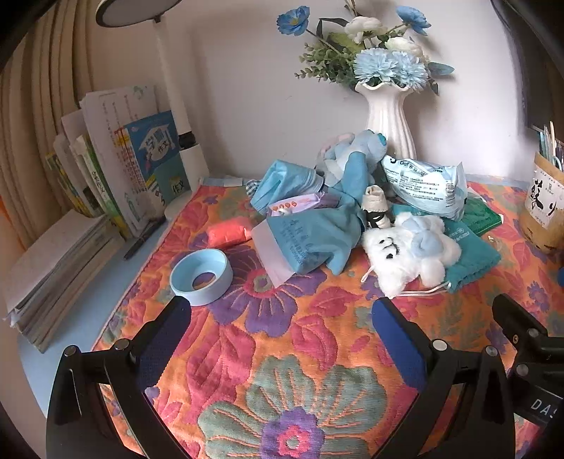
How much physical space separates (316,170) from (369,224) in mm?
98

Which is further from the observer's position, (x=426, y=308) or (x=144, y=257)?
(x=144, y=257)

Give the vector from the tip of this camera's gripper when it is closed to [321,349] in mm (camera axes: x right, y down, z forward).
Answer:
(30, 46, 8)

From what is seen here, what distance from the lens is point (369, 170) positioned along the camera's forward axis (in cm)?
22.8

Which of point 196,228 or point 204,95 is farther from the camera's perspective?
point 204,95

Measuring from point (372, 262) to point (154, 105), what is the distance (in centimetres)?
52.9

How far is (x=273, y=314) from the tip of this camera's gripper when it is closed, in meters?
0.051

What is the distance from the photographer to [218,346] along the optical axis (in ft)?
0.501

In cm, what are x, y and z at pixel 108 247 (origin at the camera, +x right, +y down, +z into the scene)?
(-32.1, 2.0, 31.3)

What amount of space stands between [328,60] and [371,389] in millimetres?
384

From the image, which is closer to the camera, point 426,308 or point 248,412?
point 248,412

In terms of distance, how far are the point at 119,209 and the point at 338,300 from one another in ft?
1.270

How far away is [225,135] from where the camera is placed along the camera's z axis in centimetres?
41.4

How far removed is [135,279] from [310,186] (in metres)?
0.249

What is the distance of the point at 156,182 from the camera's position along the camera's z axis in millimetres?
378

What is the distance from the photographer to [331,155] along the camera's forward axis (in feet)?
0.907

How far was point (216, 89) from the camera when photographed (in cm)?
35.5

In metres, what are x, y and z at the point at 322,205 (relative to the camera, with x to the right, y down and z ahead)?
(0.044, -0.032, 0.222)

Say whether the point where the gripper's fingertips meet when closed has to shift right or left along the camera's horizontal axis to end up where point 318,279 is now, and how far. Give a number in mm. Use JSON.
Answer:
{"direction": "right", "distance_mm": 36}

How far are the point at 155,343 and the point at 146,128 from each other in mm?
419

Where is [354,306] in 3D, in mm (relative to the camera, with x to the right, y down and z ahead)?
(61, 57, 164)

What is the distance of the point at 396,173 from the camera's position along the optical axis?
21.9 centimetres

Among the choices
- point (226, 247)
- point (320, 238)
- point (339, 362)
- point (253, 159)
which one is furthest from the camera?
point (253, 159)

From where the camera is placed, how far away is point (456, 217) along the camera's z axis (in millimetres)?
186

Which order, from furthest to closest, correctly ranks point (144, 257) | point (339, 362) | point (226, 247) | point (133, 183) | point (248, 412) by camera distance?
1. point (133, 183)
2. point (144, 257)
3. point (226, 247)
4. point (339, 362)
5. point (248, 412)

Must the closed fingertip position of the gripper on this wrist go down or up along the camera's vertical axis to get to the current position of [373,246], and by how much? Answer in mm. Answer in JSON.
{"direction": "up", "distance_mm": 26}

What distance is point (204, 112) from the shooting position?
38.9 cm
